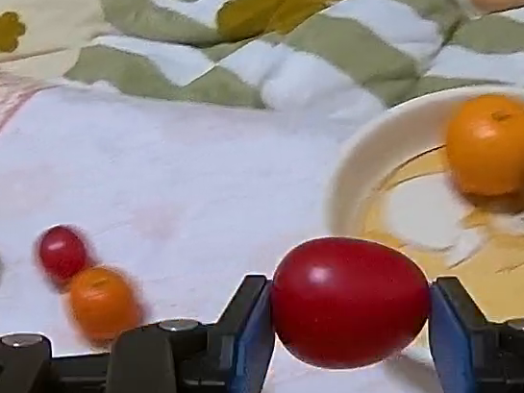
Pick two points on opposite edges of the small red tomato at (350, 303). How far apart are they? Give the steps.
Real size ≈ 2.5 cm
Opposite edges: (350, 238), (350, 366)
Size in pixels = 366 − 238 = 128 px
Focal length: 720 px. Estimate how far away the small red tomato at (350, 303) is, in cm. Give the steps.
Depth = focal length × real size ÷ size in pixels = 720 × 2.5 ÷ 128 = 14.1 cm
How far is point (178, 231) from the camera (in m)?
0.395
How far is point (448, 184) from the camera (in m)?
0.406
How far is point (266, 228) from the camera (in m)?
0.394
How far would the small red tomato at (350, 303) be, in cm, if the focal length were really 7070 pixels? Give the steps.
Depth = focal length × real size ÷ size in pixels = 7070 × 2.5 ÷ 128 = 138.1 cm
